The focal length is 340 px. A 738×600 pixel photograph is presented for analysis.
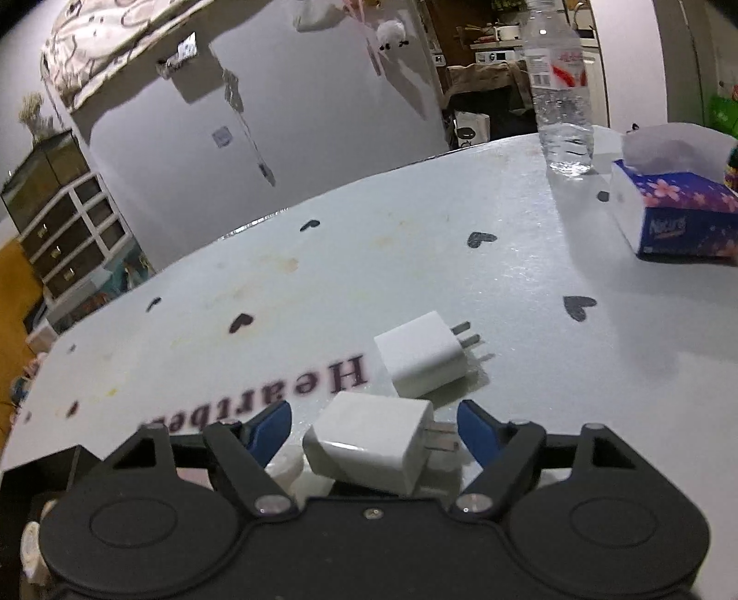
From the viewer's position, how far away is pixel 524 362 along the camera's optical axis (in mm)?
179

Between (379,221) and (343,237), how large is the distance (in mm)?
42

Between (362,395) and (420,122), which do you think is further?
(420,122)

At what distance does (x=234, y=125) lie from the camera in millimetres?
820

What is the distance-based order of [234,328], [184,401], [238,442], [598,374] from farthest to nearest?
[234,328]
[184,401]
[598,374]
[238,442]

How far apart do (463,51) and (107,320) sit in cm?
305.5

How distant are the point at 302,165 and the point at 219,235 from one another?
35.9 cm

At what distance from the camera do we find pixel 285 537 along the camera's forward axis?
1.83 inches

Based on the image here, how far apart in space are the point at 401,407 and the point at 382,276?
0.150 metres

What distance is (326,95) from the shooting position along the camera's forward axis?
2.670 ft

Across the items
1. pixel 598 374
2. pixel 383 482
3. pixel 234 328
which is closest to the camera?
pixel 383 482

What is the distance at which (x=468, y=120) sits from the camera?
0.839 metres

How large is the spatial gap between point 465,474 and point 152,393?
0.903ft

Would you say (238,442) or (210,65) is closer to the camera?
(238,442)

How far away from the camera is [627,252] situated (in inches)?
8.30

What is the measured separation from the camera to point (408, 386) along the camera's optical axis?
0.571ft

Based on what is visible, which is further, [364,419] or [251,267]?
[251,267]

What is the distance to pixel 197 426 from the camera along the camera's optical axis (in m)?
0.218

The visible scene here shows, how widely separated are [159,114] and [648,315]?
1.164m

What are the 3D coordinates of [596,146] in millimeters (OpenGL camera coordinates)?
(307, 243, -362)

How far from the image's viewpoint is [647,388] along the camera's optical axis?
0.450 feet

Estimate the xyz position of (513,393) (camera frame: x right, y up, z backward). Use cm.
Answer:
(7.2, -3.8, -16.8)

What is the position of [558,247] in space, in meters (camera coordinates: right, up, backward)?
(0.143, 0.057, -0.240)
